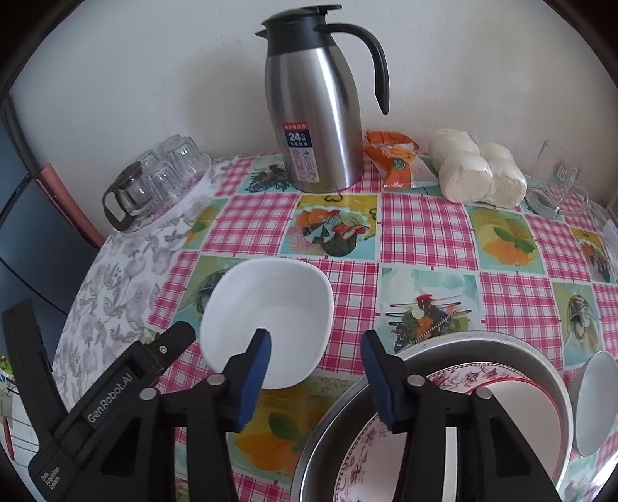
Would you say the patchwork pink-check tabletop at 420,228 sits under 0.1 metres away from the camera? nope
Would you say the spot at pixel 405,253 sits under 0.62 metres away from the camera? yep
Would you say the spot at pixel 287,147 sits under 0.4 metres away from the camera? yep
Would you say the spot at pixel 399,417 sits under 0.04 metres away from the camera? nope
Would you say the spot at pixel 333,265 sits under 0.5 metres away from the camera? yep
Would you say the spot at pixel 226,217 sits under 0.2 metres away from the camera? nope
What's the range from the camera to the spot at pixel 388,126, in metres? 0.372 metres
